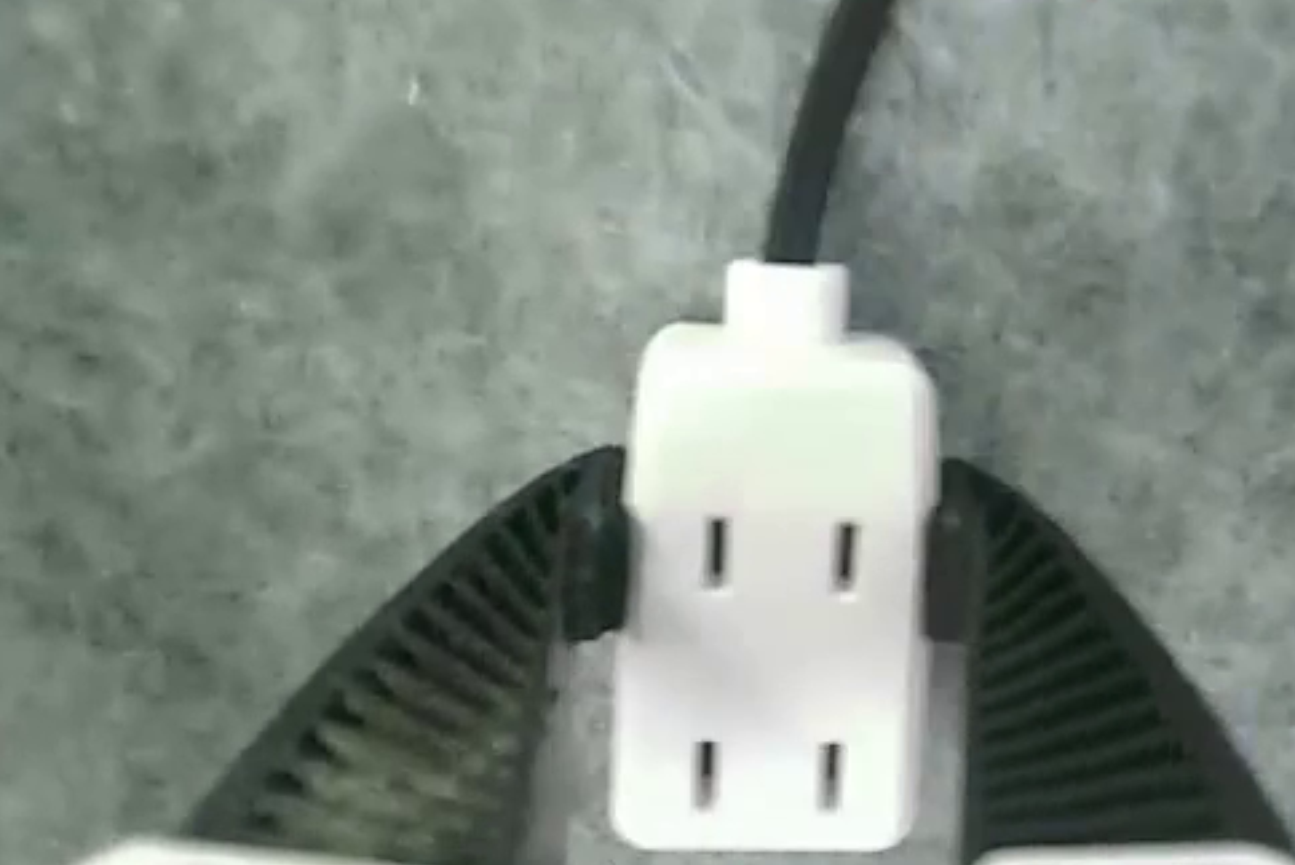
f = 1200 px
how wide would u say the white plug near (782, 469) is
Approximately 2.7 cm.
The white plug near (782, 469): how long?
Approximately 5.7 cm.
